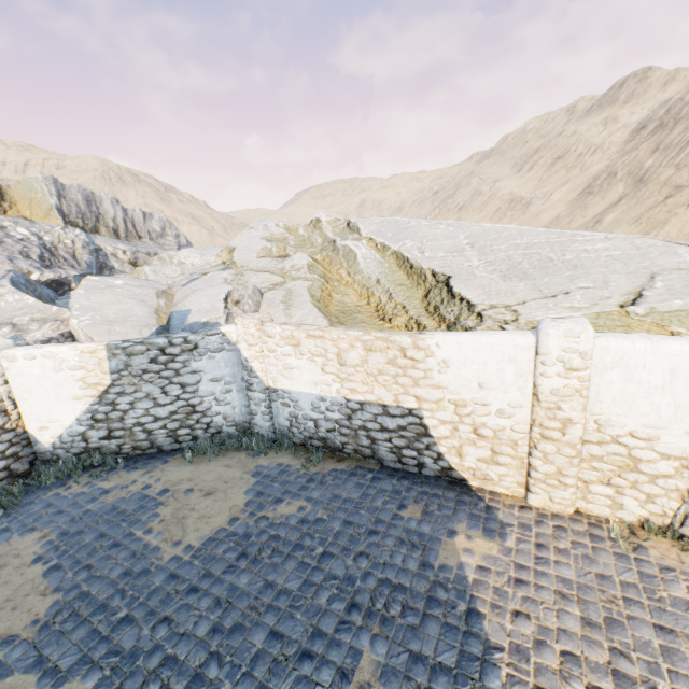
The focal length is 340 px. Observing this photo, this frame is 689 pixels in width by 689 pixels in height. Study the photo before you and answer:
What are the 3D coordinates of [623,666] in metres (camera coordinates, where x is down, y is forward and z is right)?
(3.51, 3.75, 3.04)

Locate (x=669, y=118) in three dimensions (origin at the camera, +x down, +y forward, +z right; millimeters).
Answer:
(-32571, 49750, 46874)

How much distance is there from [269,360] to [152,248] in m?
23.6

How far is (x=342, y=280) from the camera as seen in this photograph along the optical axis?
12781 mm

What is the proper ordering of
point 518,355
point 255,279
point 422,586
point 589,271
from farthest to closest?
point 255,279
point 589,271
point 518,355
point 422,586

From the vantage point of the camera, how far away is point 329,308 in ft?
38.0

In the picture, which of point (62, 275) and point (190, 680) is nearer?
point (190, 680)

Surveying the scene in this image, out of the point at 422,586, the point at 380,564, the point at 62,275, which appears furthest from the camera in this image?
the point at 62,275

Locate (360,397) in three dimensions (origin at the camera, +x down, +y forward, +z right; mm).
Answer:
(1133, 7324, 332)

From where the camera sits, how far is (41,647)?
4461 mm

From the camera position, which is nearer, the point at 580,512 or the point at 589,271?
the point at 580,512

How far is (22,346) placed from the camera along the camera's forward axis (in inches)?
329

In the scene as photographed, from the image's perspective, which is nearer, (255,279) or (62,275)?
(255,279)

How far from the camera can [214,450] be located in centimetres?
838

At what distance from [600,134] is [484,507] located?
3296 inches

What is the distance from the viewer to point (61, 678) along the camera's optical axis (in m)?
4.10

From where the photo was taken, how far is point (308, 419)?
26.9 ft

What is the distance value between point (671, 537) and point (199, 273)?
1747 cm

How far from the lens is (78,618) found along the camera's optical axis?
15.7 ft

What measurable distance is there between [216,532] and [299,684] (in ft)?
9.44

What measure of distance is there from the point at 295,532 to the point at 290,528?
0.50 feet

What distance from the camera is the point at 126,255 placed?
23.2 metres

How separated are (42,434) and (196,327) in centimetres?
431
